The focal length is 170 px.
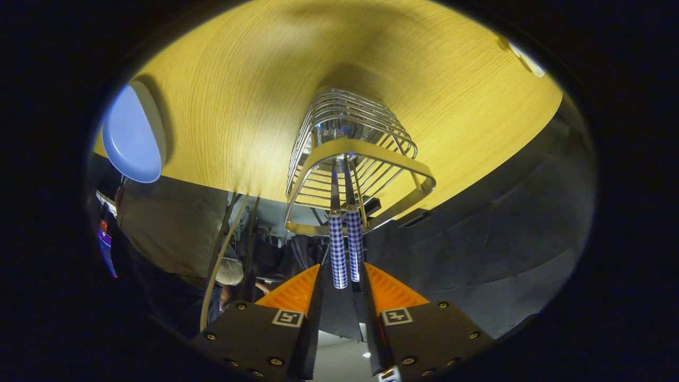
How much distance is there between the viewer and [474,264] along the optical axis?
21.06 inches

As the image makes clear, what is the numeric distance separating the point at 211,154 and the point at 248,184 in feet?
0.309

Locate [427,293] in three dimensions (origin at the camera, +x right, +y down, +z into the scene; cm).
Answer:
(43.3, 56.8, 69.3)

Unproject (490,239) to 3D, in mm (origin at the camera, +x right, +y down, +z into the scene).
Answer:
(611, 196, 513)

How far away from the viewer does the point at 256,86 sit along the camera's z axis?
0.122m

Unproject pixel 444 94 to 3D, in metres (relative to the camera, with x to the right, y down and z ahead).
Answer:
(0.118, -0.140, 0.143)

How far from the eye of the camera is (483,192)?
574mm

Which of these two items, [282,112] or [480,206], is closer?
[282,112]

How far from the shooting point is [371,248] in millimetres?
1212

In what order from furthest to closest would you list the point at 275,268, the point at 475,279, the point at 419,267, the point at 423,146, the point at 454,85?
1. the point at 275,268
2. the point at 419,267
3. the point at 475,279
4. the point at 423,146
5. the point at 454,85

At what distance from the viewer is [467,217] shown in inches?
24.83

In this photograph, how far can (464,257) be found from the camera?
59.3cm

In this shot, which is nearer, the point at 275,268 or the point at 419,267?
the point at 419,267

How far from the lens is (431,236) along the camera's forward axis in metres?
0.797

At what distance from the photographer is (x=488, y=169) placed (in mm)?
283

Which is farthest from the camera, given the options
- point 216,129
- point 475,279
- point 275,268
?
point 275,268

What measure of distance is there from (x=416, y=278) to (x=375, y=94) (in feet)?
3.182

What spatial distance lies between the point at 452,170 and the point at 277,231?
1.904m

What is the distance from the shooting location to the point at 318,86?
136 mm

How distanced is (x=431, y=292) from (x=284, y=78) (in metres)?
1.012

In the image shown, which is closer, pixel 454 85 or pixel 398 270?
pixel 454 85

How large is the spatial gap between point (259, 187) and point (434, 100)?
12.00 inches

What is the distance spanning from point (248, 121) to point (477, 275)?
2.935 ft
